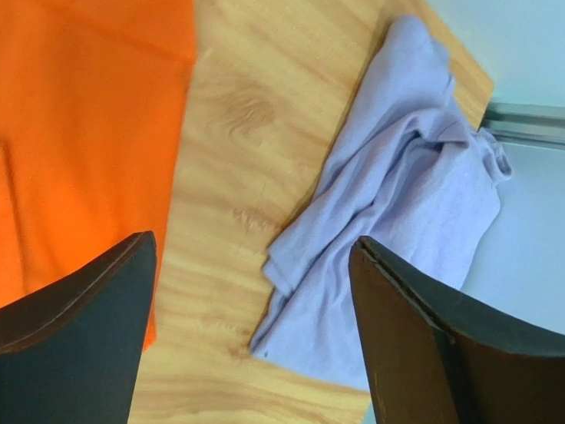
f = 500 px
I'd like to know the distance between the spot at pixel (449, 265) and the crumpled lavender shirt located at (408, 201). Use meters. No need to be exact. 0.12 meters
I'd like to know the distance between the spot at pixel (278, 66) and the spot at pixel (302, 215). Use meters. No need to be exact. 0.10 meters
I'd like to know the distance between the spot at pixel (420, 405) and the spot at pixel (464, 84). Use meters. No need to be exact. 0.39 meters
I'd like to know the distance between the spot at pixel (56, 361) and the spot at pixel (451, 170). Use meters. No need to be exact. 0.29 meters
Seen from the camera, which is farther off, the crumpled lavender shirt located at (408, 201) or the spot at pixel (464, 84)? the spot at pixel (464, 84)
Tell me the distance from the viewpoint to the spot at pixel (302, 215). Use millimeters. 328 millimeters
